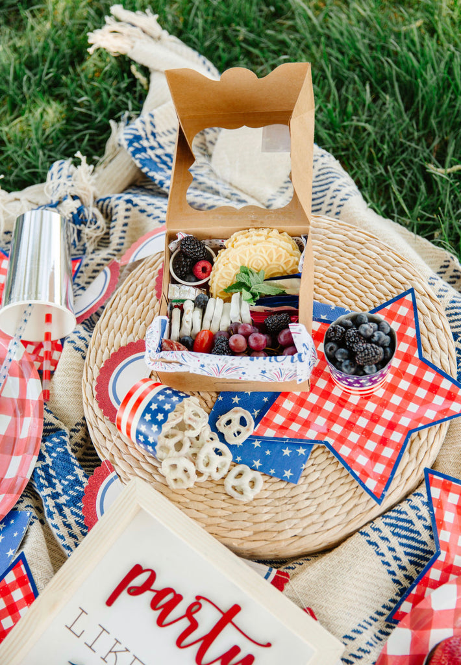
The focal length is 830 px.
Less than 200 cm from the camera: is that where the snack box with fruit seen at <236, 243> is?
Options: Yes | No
Yes
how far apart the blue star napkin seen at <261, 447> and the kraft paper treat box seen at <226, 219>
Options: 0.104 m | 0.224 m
0.224 m
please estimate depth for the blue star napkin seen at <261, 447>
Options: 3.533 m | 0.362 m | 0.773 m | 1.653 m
0.773 m
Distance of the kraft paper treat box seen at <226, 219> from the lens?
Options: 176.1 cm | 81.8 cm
81.8 cm
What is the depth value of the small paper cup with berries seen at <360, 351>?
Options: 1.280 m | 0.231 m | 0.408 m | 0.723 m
0.723 m
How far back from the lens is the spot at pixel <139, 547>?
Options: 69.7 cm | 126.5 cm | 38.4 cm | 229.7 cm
69.7 cm
